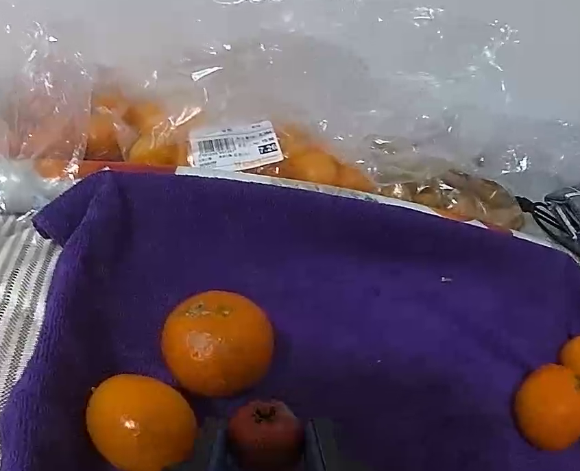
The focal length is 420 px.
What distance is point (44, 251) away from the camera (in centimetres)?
19.7

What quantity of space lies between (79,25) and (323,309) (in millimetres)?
278

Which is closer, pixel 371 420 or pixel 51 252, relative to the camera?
pixel 371 420

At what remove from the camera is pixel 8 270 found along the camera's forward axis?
0.592ft

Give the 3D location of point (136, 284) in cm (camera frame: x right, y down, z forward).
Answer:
(-6.7, 2.0, 17.5)

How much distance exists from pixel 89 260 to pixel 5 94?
0.151 m

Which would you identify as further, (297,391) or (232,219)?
(232,219)

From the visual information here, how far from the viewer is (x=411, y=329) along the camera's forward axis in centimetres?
20.9

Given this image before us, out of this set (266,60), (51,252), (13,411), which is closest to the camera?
(13,411)

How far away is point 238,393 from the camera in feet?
0.484

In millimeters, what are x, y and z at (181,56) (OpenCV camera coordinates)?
(-76, -134, 283)

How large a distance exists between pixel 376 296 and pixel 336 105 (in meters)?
0.155

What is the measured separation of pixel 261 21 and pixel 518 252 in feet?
0.825

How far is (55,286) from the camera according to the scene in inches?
5.31

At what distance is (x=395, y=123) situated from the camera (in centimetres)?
31.2

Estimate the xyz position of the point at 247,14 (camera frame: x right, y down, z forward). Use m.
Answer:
(-0.029, -0.175, 0.296)

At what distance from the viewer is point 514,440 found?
0.538ft

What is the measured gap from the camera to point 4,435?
0.289ft

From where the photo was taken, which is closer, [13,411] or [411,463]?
[13,411]

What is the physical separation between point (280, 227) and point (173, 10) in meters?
0.208

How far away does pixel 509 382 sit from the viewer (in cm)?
19.5

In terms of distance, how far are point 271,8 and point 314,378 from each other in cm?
27.3

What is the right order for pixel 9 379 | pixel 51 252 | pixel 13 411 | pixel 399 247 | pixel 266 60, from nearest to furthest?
pixel 13 411 → pixel 9 379 → pixel 51 252 → pixel 399 247 → pixel 266 60
